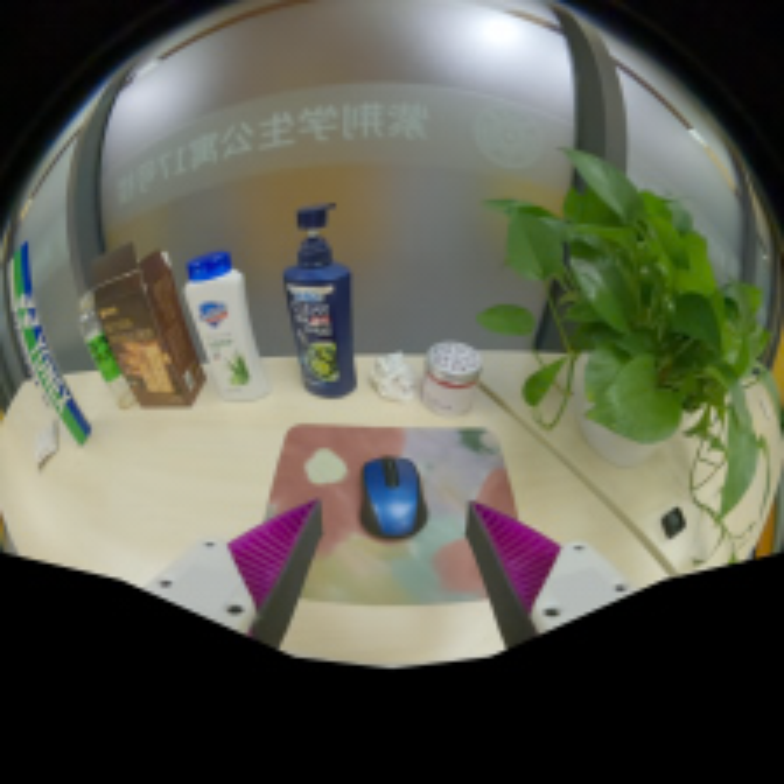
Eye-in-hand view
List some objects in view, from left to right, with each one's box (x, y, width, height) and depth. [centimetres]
1. white bottle: [186, 252, 84, 150], 28.5 cm
2. colorful mouse pad: [266, 424, 252, 182], 32.7 cm
3. dark blue pump bottle: [284, 203, 73, 196], 30.2 cm
4. blue computer mouse: [360, 458, 67, 81], 25.6 cm
5. crumpled white tissue: [371, 354, 45, 48], 40.0 cm
6. round white jar: [424, 343, 59, 73], 34.9 cm

